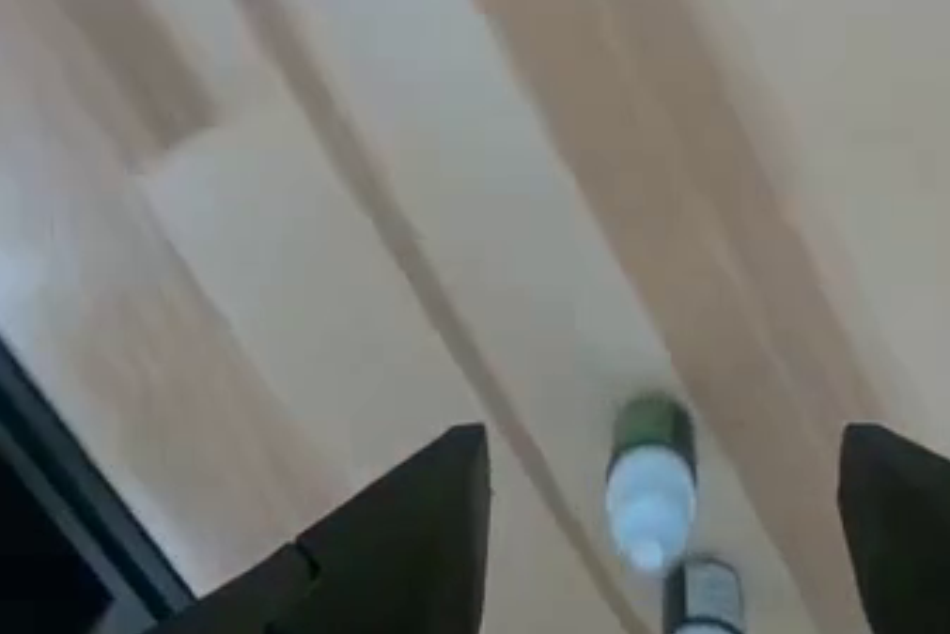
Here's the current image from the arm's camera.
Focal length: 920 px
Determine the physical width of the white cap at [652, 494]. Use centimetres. Somewhere near 1.7 cm.
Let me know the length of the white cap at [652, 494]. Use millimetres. Looks like 25 mm.
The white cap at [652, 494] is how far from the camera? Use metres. Maybe 0.177 m.
